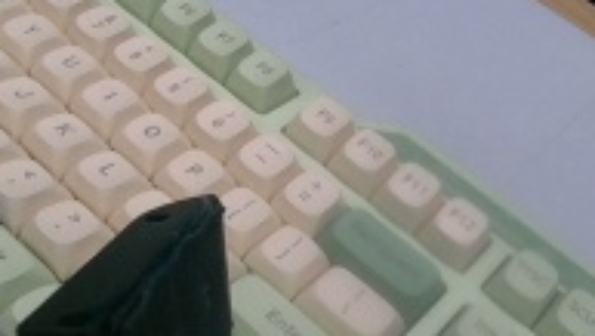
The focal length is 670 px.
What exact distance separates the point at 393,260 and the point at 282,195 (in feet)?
0.125

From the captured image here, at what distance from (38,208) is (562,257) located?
0.156 metres

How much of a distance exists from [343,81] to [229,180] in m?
0.119

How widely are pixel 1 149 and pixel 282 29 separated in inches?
6.34

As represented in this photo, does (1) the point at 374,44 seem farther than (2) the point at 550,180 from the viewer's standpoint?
Yes

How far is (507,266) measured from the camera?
0.634 ft

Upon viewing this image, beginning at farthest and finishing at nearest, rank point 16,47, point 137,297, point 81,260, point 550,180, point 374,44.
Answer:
point 374,44 → point 550,180 → point 16,47 → point 81,260 → point 137,297

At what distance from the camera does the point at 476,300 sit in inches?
7.56

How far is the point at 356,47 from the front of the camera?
0.331 m

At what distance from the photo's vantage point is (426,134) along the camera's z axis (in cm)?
29.4

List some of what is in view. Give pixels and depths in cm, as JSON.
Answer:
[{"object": "keyboard", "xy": [72, 124], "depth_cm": 20.8}]

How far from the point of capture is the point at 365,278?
0.616 ft

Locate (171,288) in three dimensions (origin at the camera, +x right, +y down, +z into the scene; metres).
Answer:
(-0.014, 0.014, 0.082)

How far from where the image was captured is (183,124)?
8.64 inches

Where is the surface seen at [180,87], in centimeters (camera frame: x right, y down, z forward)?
(-3.5, -2.5, 22.4)

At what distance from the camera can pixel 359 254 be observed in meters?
0.189

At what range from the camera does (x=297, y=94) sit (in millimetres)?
242

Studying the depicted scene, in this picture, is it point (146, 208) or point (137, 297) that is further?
point (146, 208)
